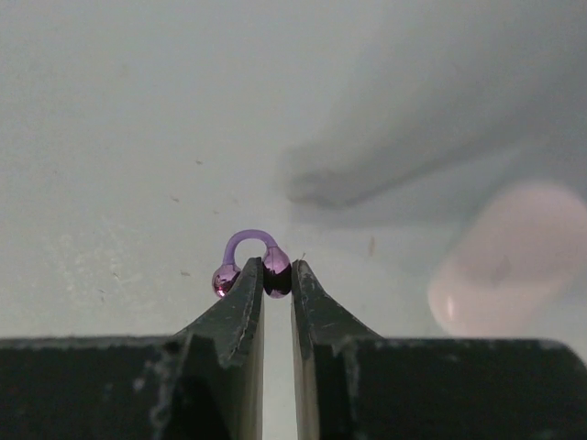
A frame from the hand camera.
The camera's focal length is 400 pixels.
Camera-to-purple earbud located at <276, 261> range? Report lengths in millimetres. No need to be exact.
138mm.
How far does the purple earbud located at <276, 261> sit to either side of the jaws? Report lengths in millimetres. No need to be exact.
Left by 1mm.
